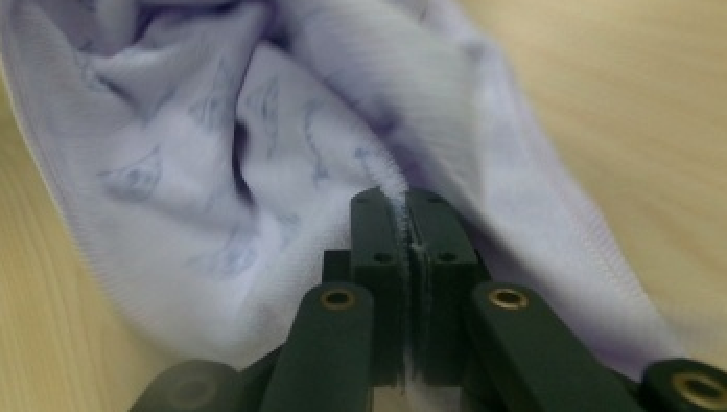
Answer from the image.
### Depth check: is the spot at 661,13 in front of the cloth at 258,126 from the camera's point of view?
no

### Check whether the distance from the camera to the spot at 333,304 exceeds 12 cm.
no

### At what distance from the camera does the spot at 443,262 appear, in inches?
3.0 in from the camera.

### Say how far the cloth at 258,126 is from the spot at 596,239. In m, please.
Approximately 0.112 m.

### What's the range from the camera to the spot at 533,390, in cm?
Roughly 5.2 cm from the viewpoint.

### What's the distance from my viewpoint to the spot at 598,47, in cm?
The spot at 598,47 sits about 23.3 cm away.

